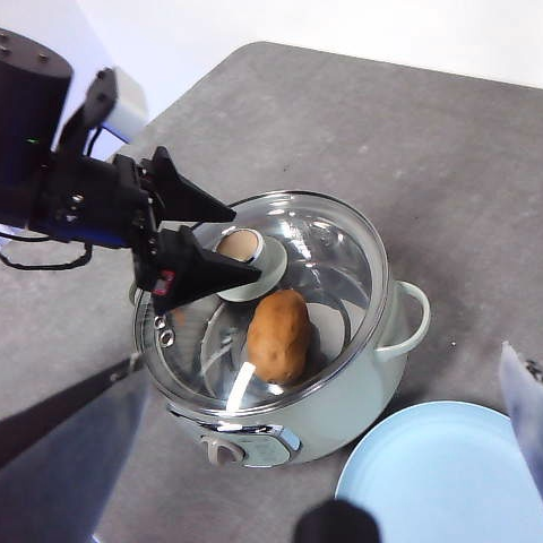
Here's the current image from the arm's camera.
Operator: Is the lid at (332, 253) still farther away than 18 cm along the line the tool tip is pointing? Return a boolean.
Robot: True
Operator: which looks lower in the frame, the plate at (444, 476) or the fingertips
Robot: The plate at (444, 476)
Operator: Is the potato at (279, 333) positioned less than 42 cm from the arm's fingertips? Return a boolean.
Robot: True
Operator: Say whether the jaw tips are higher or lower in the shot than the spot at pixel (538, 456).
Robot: Higher
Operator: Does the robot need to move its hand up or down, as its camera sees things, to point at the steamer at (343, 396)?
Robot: Down
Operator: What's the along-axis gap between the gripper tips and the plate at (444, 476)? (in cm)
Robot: Approximately 24.3 cm
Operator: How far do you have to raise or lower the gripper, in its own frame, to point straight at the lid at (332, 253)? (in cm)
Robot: Down 10.3 cm
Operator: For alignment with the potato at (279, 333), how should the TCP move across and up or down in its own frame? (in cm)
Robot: Left 4.4 cm and down 15.0 cm
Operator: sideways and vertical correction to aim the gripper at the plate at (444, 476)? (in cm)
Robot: Right 10.3 cm and down 26.5 cm
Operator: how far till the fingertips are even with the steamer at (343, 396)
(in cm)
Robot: Approximately 23.7 cm
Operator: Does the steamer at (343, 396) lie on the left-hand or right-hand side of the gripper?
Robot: Right
